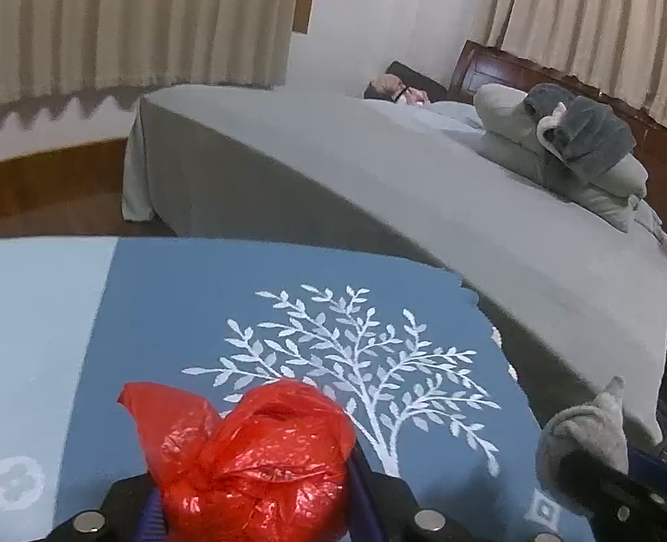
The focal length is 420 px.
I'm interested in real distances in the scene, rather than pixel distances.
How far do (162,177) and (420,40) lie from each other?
2.34 meters

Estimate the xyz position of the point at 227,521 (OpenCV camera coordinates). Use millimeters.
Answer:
(-23, 57, 80)

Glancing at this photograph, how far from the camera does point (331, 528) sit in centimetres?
9.0

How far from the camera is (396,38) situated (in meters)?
2.66

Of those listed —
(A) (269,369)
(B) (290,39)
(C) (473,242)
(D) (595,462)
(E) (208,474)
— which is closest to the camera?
(E) (208,474)

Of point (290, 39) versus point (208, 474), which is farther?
point (290, 39)

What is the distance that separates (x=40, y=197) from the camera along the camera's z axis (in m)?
1.54

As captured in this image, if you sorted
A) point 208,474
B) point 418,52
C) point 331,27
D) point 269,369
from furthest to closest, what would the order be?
1. point 418,52
2. point 331,27
3. point 269,369
4. point 208,474

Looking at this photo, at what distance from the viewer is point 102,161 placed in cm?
173.3

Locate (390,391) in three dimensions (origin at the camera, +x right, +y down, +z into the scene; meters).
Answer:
(0.038, 0.076, 0.257)

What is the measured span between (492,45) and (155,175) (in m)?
2.23

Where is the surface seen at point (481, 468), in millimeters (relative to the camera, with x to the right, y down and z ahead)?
(95, 114, 220)

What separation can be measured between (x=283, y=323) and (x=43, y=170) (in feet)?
6.12

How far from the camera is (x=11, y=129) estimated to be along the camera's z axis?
4.467 feet

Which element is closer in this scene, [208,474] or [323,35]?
[208,474]

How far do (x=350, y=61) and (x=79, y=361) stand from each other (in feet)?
9.08

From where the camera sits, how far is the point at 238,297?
301 millimetres

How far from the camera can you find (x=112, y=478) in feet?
0.51

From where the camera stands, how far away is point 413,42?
2.74 metres

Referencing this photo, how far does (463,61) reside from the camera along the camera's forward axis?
2462 mm

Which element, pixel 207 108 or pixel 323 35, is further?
pixel 323 35

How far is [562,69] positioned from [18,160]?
9.576 ft

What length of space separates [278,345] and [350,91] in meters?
2.73
